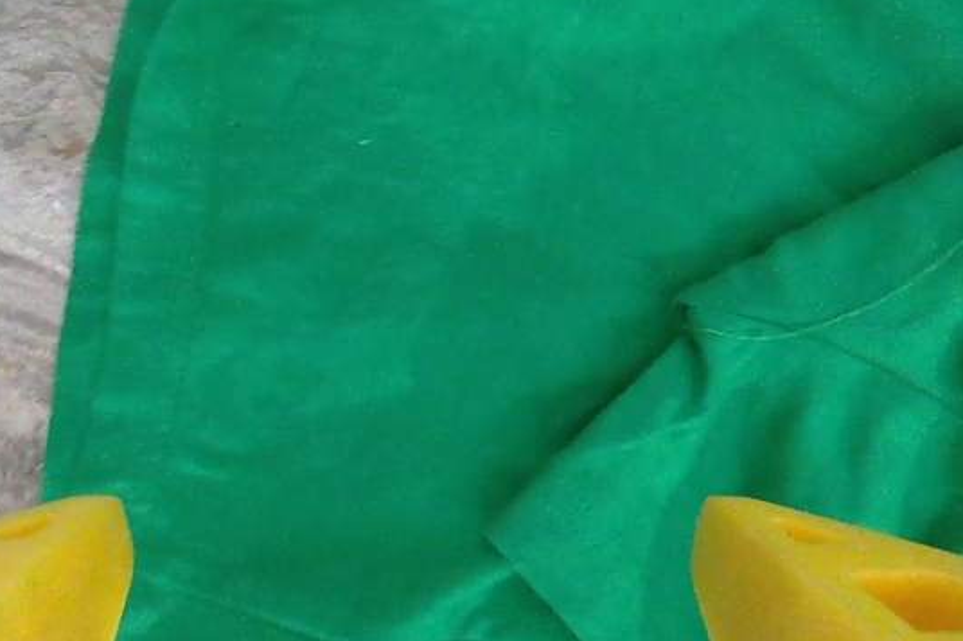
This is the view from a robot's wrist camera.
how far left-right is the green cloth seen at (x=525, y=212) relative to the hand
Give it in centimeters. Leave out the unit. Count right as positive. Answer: +2.9
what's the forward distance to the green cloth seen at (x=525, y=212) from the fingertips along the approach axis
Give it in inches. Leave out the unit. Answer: 3.9
